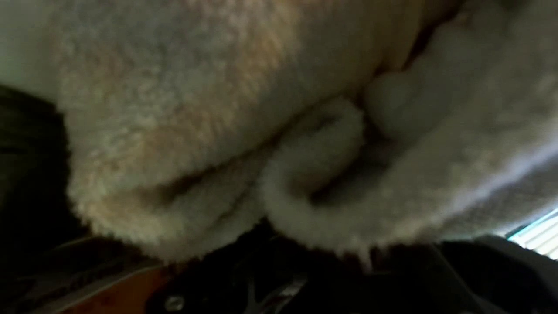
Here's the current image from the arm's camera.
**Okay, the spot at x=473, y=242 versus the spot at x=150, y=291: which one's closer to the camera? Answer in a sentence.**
In this photo, of the spot at x=473, y=242 and the spot at x=150, y=291, the one closer to the camera is the spot at x=473, y=242.

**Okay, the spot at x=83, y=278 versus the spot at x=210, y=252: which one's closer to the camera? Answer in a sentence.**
In this photo, of the spot at x=83, y=278 and the spot at x=210, y=252, the one closer to the camera is the spot at x=210, y=252.

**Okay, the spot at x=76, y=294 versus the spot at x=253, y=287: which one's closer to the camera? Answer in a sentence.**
In this photo, of the spot at x=76, y=294 and the spot at x=253, y=287, the one closer to the camera is the spot at x=253, y=287.

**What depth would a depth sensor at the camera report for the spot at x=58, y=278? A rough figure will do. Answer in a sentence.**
As far as I can tell, the spot at x=58, y=278 is 13 cm from the camera.

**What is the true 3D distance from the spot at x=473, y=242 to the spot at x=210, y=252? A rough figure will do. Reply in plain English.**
Straight-line distance, the spot at x=473, y=242 to the spot at x=210, y=252: 9 cm.

